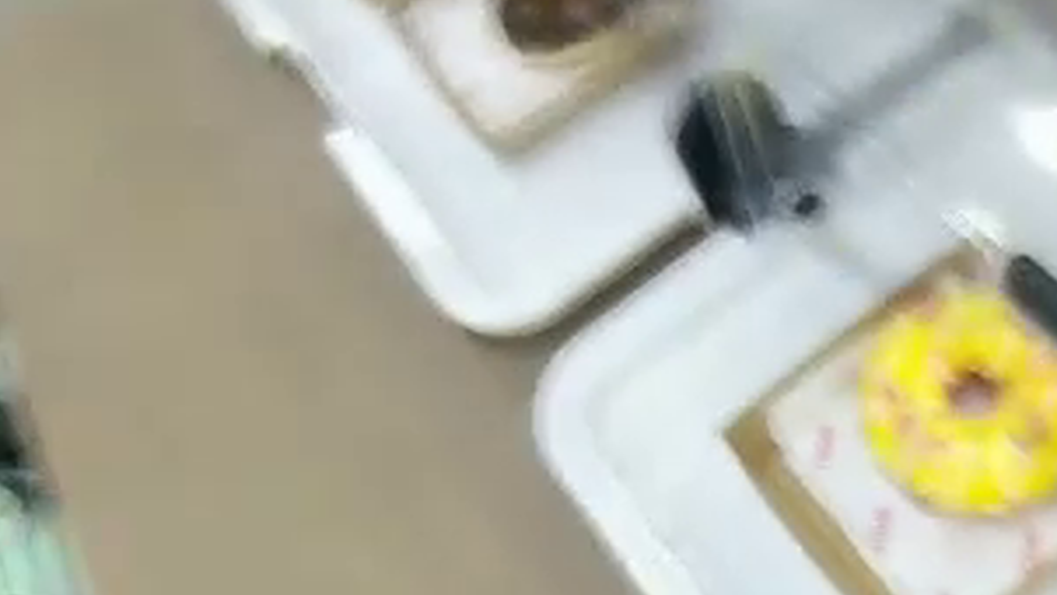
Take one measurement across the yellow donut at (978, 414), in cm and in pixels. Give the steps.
Actual size: about 9.7 cm
Opposite edges: (886, 324), (1054, 492)
Apparent size = sqrt((1054 - 886)^2 + (492 - 324)^2) = 238 px
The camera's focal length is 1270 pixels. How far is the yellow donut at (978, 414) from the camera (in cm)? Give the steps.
Depth = focal length * actual size / apparent size = 1270 * 9.7 / 238 = 51.8 cm
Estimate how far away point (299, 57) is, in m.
0.709
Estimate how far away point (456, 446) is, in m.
0.587
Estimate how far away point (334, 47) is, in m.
0.711
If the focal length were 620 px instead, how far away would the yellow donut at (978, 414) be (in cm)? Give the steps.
Depth = focal length * actual size / apparent size = 620 * 9.7 / 238 = 25.3 cm
